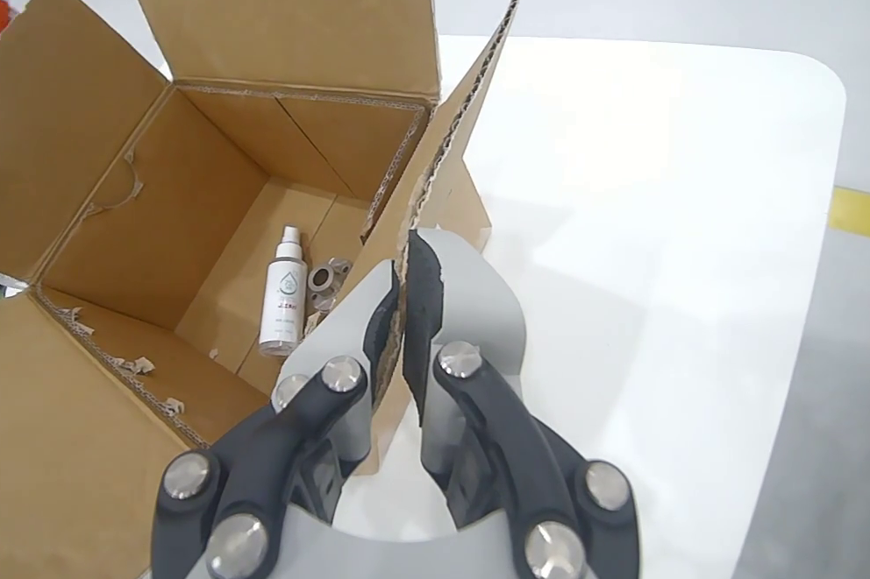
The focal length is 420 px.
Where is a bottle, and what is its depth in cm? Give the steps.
Pixel: (283, 303)
Endpoints: (278, 355), (294, 226)
Size in the image = sqrt((294 - 278)**2 + (355 - 226)**2) = 130 px
True size ~ 12.8 cm
Distance from the camera = focal length * true size / size in the image = 420 * 12.8 / 130 = 41.4 cm
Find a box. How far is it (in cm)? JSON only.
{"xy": [139, 201], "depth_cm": 39.6}
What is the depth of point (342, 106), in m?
0.296
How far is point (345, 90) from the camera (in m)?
0.287
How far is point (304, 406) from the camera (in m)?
0.081
